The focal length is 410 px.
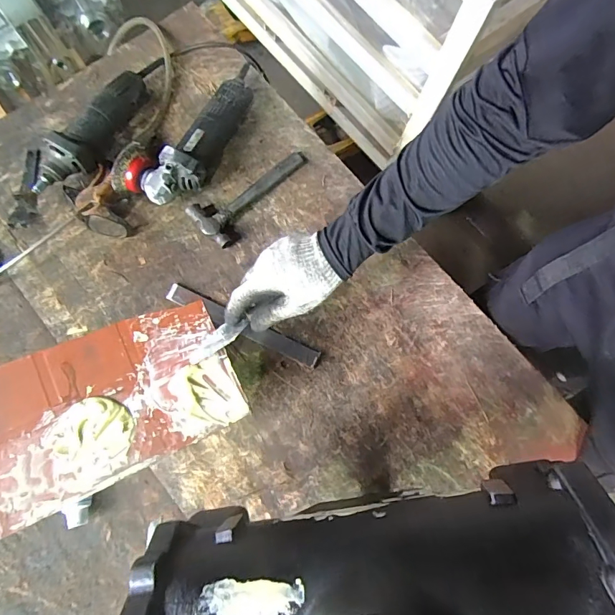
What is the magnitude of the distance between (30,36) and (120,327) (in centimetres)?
114.2

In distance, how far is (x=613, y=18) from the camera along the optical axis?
0.24 metres

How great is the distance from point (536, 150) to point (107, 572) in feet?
2.44

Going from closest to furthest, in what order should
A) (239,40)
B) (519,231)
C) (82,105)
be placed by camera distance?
(82,105), (519,231), (239,40)

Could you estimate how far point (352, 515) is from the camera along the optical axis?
1.277ft

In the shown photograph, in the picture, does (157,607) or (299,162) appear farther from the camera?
(299,162)

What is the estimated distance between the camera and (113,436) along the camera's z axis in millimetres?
466

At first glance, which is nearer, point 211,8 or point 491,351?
point 491,351

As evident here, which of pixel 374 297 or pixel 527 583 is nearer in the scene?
pixel 527 583

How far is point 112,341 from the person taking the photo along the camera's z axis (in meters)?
0.49

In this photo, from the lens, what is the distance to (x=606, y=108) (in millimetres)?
292

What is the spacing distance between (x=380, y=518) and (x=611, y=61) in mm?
390

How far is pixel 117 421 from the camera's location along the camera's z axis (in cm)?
46.9

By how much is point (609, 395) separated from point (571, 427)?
0.348 ft

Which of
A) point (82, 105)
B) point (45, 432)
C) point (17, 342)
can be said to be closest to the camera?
point (45, 432)

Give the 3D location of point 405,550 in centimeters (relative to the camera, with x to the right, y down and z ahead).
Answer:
(8.3, 20.7, 34.8)

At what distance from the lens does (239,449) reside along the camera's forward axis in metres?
0.63

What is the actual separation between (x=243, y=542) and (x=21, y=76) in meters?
1.46

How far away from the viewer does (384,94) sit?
1.05 metres

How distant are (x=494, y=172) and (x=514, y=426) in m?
0.47

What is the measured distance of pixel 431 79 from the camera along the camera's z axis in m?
0.85

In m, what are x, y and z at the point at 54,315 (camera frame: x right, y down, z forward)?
(-0.415, 0.014, 0.670)

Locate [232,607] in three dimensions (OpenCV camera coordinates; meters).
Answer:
(-0.061, 0.246, 0.335)
